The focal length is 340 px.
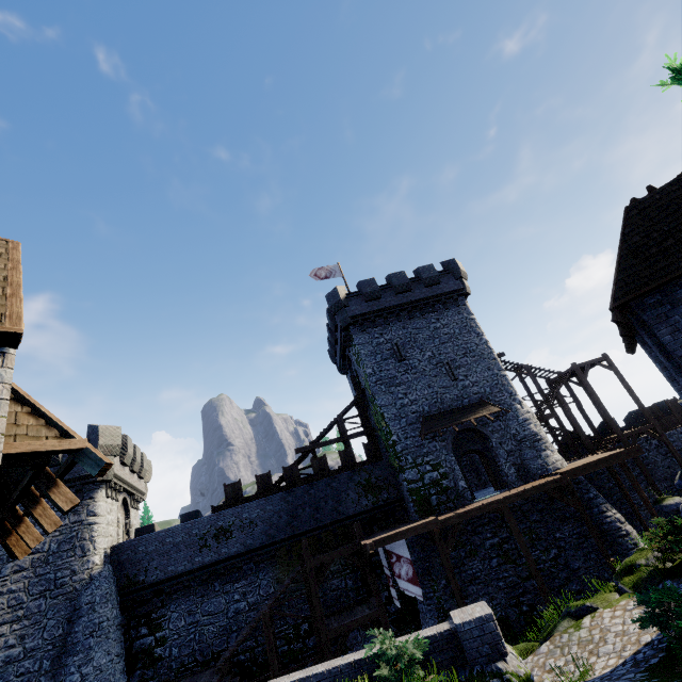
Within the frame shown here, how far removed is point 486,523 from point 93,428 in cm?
2418

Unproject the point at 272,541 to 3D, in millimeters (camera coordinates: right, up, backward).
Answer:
(-4195, -12260, -20812)

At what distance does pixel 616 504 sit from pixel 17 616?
1364 inches

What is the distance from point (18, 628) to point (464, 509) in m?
22.7

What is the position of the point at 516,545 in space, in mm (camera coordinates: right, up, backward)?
(9872, -11492, -19203)

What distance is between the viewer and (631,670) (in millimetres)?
7555

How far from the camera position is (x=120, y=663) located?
17.0 meters

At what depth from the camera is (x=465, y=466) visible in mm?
29344

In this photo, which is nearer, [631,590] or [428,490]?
[631,590]

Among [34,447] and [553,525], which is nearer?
[34,447]

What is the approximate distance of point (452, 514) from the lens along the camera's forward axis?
1827 centimetres

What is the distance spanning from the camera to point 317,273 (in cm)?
2980

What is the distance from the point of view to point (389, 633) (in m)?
7.88

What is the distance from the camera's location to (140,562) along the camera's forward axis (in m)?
19.8

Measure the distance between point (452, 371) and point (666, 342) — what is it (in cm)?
1570

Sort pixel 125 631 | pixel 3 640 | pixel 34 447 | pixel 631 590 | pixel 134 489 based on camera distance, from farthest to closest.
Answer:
pixel 134 489 > pixel 125 631 > pixel 3 640 > pixel 631 590 > pixel 34 447

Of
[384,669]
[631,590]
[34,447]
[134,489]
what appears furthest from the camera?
[134,489]

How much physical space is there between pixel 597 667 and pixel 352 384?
23.2 meters

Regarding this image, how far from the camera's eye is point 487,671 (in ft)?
26.2

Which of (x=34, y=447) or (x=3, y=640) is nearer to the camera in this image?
(x=34, y=447)

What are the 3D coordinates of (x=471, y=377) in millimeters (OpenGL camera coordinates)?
(9379, -2641, -24500)

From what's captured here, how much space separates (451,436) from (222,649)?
58.4 ft

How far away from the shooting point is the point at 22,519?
5.91 m
